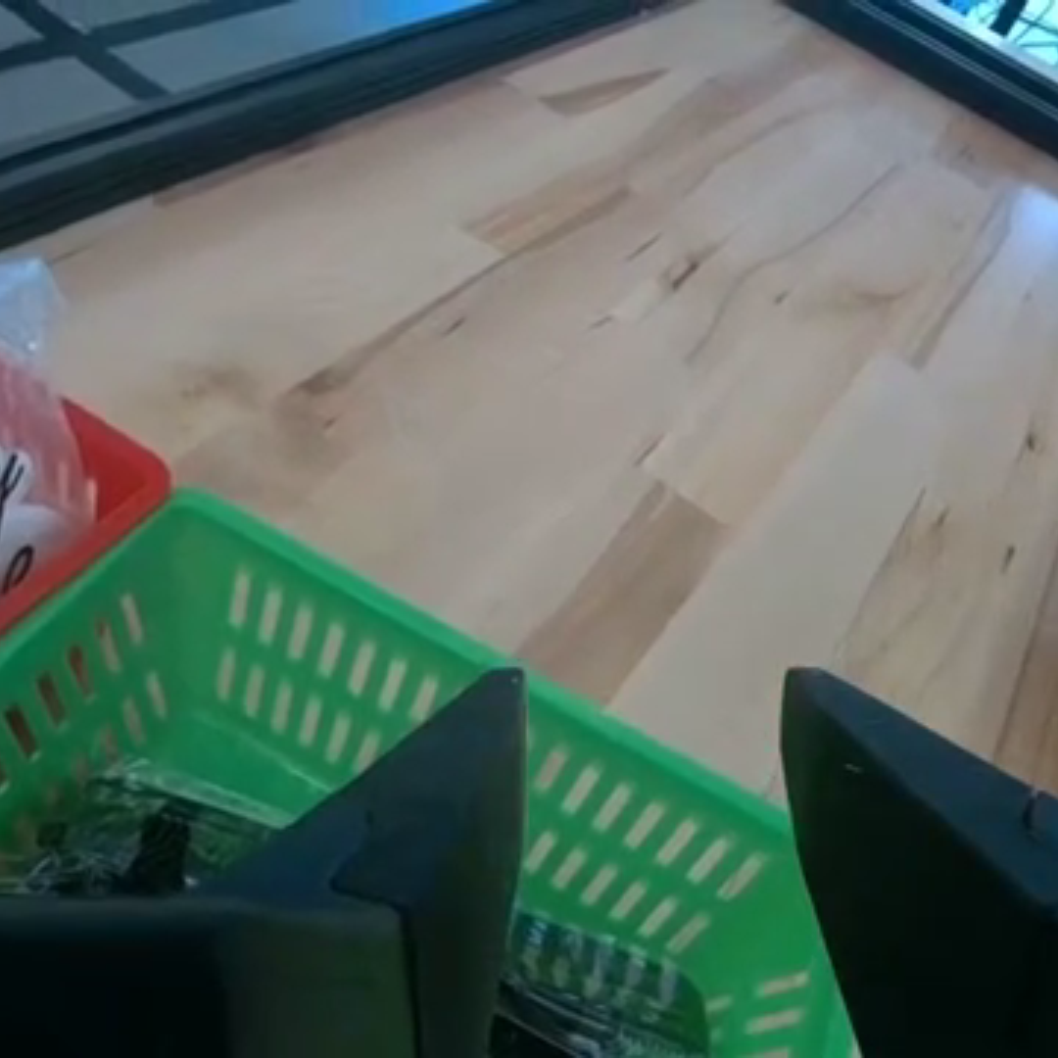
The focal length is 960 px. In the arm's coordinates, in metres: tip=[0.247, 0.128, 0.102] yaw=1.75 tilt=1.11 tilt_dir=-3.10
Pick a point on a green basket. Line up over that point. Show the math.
Green basket: at (224, 706)
Spot straight below the gripper: (476, 1010)
Gap right in the image ≈ -0.063 m
Gap up in the image ≈ 0.053 m
Image right, in the arm's axes = (cos(yaw), sin(yaw)) = (cos(1.75), sin(1.75)) = (-0.178, 0.984)
Image up, in the arm's axes = (-sin(yaw), cos(yaw)) = (-0.984, -0.178)
Move = gap right · image right + gap up · image up = -0.063 · (-0.178, 0.984) + 0.053 · (-0.984, -0.178) = (-0.041, -0.071) m
New position = tip + move = (0.247, 0.128) + (-0.041, -0.071) = (0.206, 0.057) m
Length of the move = √((-0.041)² + (-0.071)²) = 0.082 m
Lined up before moving (within 0.02 m)? 0.082 ≥ 0.02, so no
